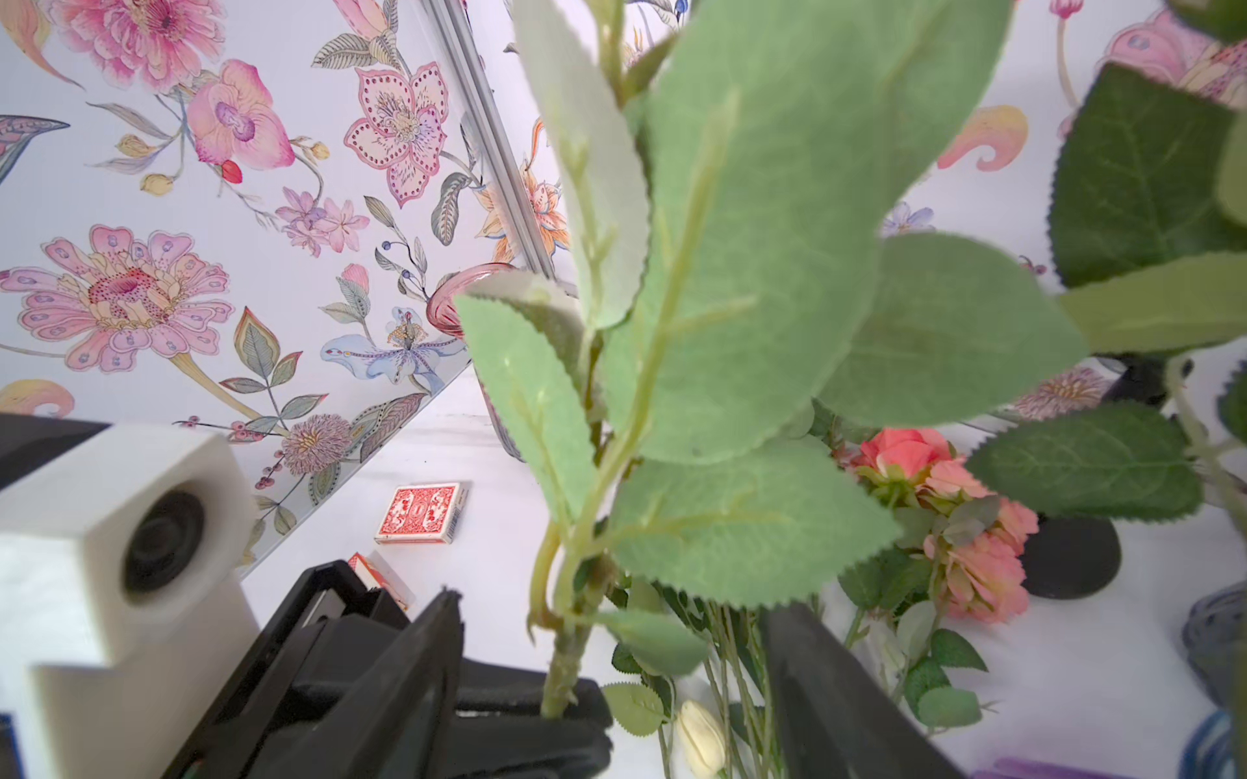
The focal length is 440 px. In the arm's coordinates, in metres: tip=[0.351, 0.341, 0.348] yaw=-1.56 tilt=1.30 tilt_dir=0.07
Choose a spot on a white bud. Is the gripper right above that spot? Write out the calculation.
White bud: at (702, 735)
Where the gripper would land: (611, 621)
Gap right in the image ≈ 0.001 m
Gap up in the image ≈ 0.032 m, after correcting for the viewing angle (in raw pixels, the point is below the landing spot)
Image right, in the arm's axes = (cos(yaw), sin(yaw)) = (cos(-1.56), sin(-1.56)) = (0.011, -1.000)
Image up, in the arm's axes = (-sin(yaw), cos(yaw)) = (1.000, 0.011)
Move = gap right · image right + gap up · image up = 0.001 · (0.011, -1.000) + 0.032 · (1.000, 0.011) = (0.032, -0.001) m
Goal = tip + move = (0.351, 0.341) + (0.032, -0.001) = (0.383, 0.340) m
Distance to move = √(0.032² + (-0.001)²) = 0.032 m
Lined up (within 0.02 m)? 0.032 ≥ 0.02, so no
